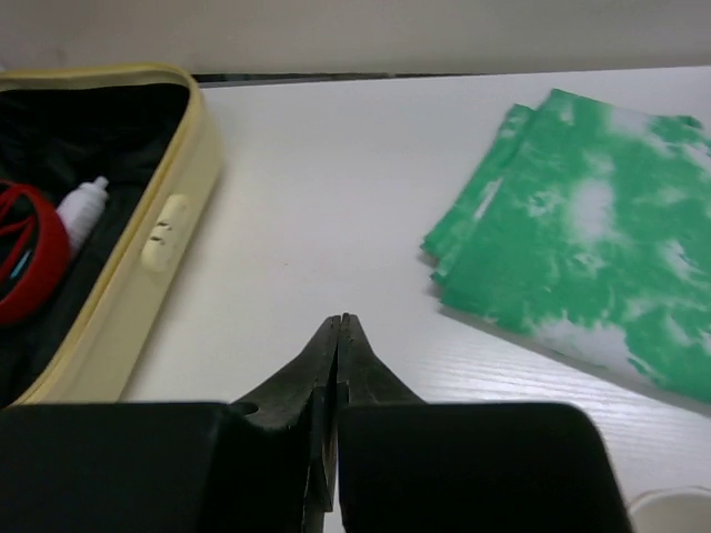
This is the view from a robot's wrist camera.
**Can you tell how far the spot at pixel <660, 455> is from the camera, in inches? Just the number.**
12.4

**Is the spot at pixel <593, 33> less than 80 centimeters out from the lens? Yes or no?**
yes

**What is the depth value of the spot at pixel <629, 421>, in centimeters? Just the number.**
33.1

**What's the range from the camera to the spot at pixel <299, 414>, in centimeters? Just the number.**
7.0

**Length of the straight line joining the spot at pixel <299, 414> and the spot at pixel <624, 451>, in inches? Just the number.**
13.5

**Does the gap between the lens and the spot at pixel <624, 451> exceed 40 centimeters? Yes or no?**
no

